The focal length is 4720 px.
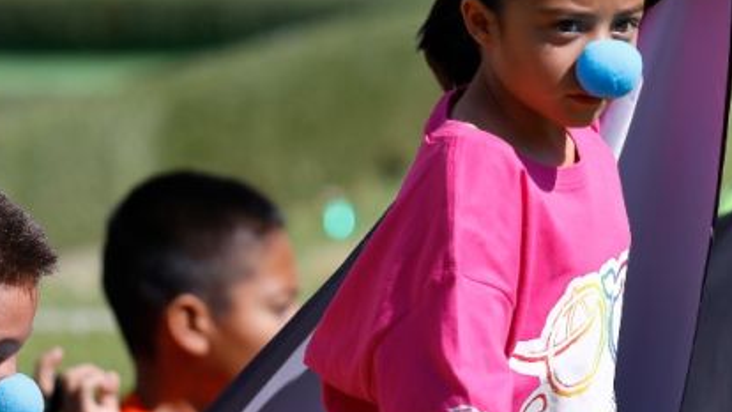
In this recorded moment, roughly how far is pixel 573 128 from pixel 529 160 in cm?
24

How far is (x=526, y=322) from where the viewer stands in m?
5.85

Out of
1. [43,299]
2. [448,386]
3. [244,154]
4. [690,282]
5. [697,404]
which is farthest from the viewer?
[244,154]

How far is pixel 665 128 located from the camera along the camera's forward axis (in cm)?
747

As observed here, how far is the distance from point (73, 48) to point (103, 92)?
9241 millimetres

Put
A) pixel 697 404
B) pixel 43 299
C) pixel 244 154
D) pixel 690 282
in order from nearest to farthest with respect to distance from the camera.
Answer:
pixel 690 282 < pixel 697 404 < pixel 43 299 < pixel 244 154

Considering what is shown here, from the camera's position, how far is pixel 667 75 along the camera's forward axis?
748cm

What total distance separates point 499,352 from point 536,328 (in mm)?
237

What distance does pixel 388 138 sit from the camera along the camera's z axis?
22.1m

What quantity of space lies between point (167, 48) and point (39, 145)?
42.3ft

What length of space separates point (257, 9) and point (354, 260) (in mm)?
26702

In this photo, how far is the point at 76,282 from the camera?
1680 cm

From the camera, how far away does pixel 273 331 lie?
9500mm

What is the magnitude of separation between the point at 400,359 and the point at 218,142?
16.0 meters

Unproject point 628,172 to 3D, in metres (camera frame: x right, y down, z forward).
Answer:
(0.41, -0.05, 7.44)

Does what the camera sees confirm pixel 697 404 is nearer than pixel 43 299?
Yes

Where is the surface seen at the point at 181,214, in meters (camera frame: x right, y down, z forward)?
(-0.37, 0.02, 9.47)

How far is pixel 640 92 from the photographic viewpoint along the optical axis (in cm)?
748

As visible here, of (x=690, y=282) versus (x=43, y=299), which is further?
(x=43, y=299)

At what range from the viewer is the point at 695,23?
733 centimetres

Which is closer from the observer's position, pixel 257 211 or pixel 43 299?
pixel 257 211

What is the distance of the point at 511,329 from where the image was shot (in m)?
5.85

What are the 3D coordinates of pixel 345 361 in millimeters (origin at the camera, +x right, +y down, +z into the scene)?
(-26, 196, 5940)
